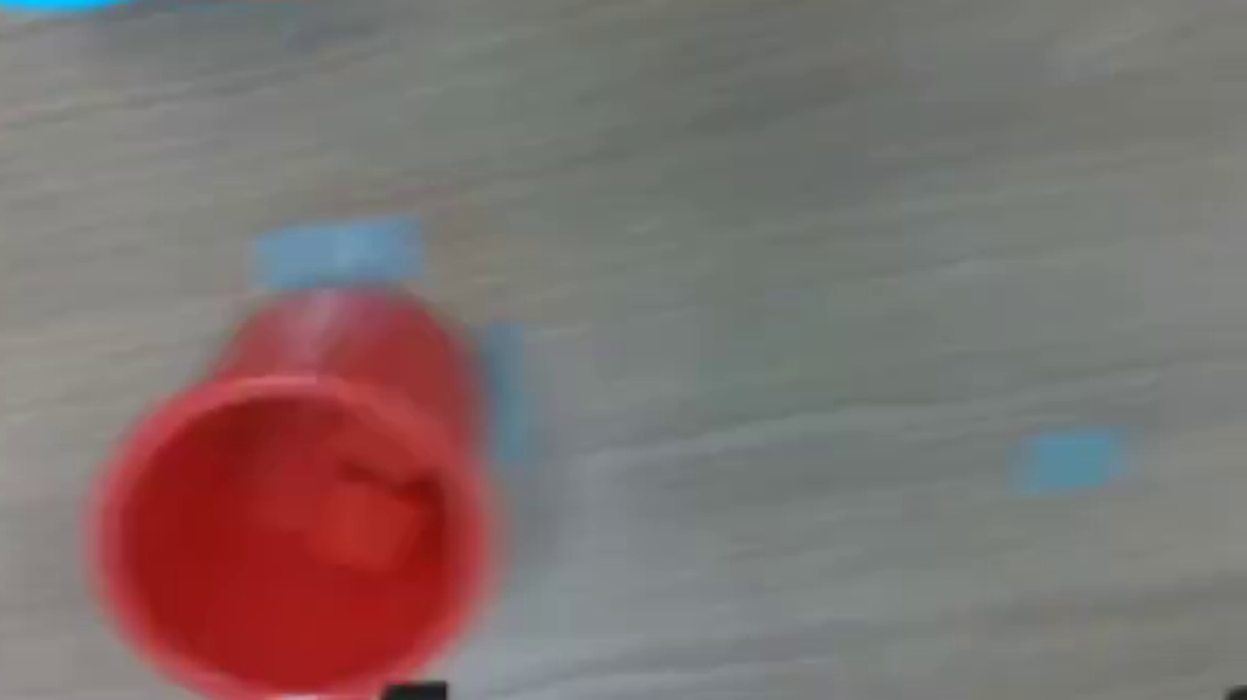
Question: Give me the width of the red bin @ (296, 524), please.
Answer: Something like 0.110 metres.

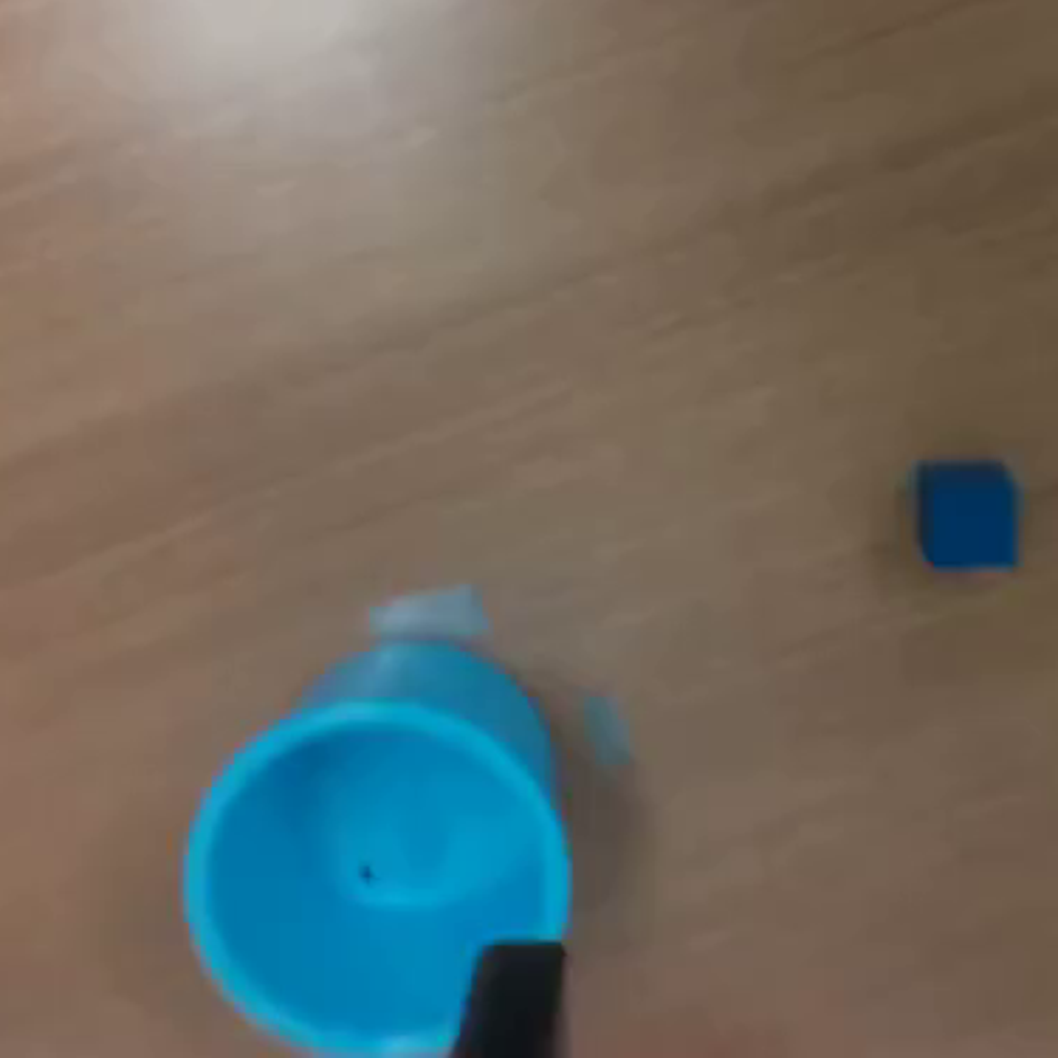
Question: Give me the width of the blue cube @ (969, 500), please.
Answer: Something like 0.028 metres.

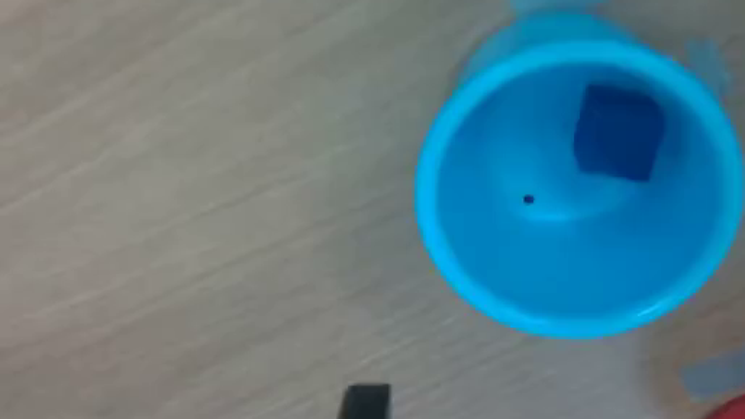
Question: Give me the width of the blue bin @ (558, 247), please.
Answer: Something like 0.099 metres.

